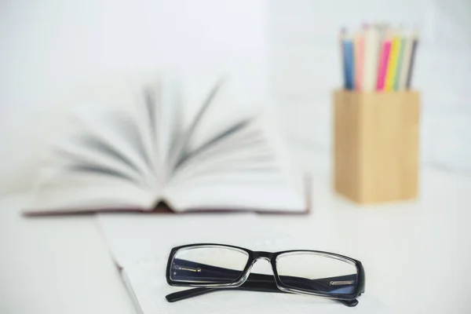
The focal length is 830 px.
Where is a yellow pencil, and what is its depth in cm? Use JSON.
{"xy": [393, 63], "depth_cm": 78.7}
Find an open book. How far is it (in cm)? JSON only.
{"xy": [169, 160], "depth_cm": 80.2}
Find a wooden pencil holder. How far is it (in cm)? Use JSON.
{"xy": [376, 145], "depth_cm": 79.0}
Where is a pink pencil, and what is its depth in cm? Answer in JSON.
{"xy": [384, 64], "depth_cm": 78.7}
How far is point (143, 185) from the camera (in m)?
0.786
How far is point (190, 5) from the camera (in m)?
1.014
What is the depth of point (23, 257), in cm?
68.5
